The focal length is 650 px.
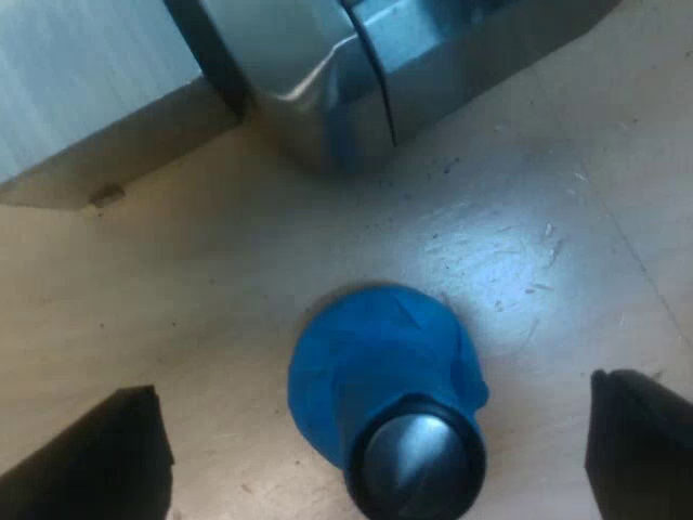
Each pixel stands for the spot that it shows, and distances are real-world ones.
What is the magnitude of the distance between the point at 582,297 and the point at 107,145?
12.9 cm

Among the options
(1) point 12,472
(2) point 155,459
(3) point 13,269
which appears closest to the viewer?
(1) point 12,472

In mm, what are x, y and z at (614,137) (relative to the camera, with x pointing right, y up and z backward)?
(72, 39, -183)

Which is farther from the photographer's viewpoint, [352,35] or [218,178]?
[218,178]

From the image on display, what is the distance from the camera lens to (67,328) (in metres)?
0.18

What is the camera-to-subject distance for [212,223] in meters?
0.18

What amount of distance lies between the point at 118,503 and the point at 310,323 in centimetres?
8.2

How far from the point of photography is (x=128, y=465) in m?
0.10

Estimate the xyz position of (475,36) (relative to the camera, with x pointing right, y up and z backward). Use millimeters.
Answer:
(24, 48, -131)

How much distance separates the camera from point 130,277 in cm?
17.9

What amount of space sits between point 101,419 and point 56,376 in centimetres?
8.9

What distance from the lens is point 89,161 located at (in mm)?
142

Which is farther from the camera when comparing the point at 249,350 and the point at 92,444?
the point at 249,350

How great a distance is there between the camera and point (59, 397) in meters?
0.18

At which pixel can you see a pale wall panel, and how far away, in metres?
(75, 76), 0.126 metres

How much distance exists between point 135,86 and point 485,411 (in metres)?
0.12

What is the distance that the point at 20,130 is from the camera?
0.415ft

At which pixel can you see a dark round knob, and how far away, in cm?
[416, 466], 11.2 cm

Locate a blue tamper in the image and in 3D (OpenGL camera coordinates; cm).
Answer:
[378,368], at (0.5, -1.9, -13.5)

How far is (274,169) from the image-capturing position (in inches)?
7.07
